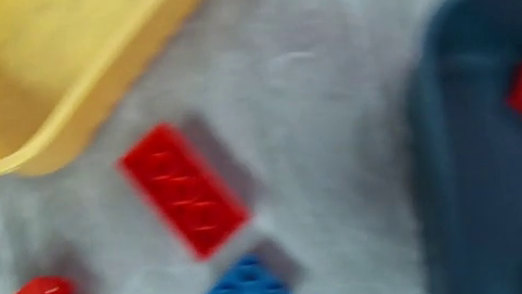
Is the red lego @ column 161, row 166 more than 1.8 in wide? Write 1 for yes and 0 for no. 0
Should the red lego @ column 161, row 166 be slid right or left to be centred horizontally, assuming the camera doesn't move? right
